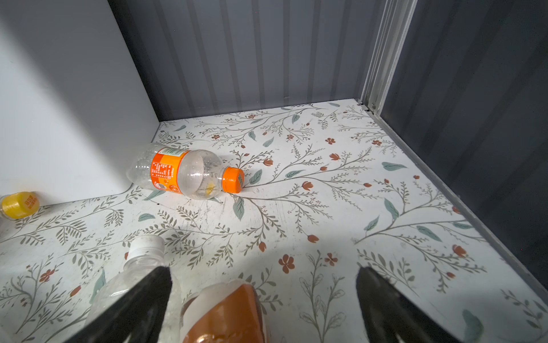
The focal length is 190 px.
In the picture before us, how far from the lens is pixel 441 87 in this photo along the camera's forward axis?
295 millimetres

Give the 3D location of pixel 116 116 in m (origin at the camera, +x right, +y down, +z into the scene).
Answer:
(-0.228, -0.073, 0.296)

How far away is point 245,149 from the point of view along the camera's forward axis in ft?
1.112

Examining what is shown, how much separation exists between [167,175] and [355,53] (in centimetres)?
42.7

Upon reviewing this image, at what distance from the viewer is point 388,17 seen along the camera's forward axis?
36.1 cm

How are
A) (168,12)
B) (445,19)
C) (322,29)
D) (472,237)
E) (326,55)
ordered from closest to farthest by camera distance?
(472,237), (445,19), (168,12), (322,29), (326,55)

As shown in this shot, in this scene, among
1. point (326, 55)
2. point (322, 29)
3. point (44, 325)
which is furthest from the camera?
point (326, 55)

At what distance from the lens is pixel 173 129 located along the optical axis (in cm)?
40.7

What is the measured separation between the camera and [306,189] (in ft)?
0.870

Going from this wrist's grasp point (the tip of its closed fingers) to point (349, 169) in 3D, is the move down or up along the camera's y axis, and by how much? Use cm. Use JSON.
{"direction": "up", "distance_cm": 4.7}

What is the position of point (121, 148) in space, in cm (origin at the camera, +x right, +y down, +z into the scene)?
(-22.1, -2.7, 29.8)

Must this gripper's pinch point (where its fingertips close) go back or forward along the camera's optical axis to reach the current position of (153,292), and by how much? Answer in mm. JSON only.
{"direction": "back", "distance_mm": 17}

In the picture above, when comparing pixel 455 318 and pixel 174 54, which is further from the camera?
pixel 174 54

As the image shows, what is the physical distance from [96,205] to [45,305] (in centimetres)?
11.6

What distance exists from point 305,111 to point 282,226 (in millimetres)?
267

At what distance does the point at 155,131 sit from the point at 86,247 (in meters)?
0.238

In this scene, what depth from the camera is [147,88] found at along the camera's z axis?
0.422 m

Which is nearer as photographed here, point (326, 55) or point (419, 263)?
point (419, 263)

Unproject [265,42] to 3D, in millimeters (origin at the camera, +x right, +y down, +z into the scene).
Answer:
(3, -232, 382)

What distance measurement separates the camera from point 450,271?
0.596ft

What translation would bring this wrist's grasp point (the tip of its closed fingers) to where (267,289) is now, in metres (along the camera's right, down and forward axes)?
(0.004, 0.059, 0.090)

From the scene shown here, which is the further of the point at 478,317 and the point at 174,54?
the point at 174,54

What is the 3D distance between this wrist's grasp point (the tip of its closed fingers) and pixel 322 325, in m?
0.113

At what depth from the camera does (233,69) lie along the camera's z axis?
410 millimetres

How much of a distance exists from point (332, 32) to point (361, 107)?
163mm

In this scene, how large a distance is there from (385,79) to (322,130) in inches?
7.84

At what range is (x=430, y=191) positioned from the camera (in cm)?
24.6
